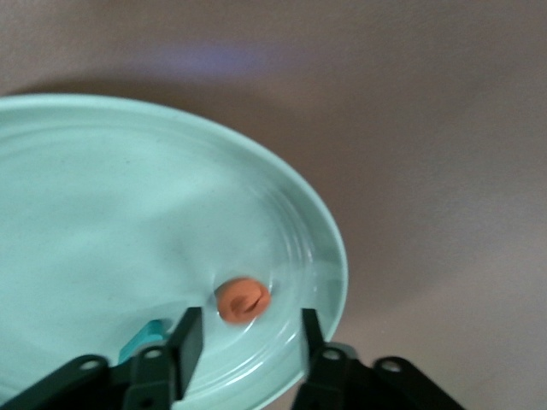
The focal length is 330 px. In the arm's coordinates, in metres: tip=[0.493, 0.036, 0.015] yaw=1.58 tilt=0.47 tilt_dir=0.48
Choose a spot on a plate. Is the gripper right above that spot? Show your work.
Plate: at (138, 204)
Where the gripper would land: (252, 319)
Gap right in the picture ≈ -0.042 m
Gap up in the picture ≈ 0.068 m
Picture right, in the arm's axes = (cos(yaw), sin(yaw)) = (cos(1.58), sin(1.58)) = (-0.009, 1.000)
Picture up, in the arm's axes = (-sin(yaw), cos(yaw)) = (-1.000, -0.009)
Move = gap right × picture right + gap up × picture up = -0.042 × (-0.009, 1.000) + 0.068 × (-1.000, -0.009) = (-0.068, -0.043) m
New position = tip + move = (0.493, 0.036) + (-0.068, -0.043) = (0.425, -0.007) m
Distance to move = √((-0.068)² + (-0.043)²) = 0.080 m
Lined up (within 0.02 m)? 0.080 ≥ 0.02, so no
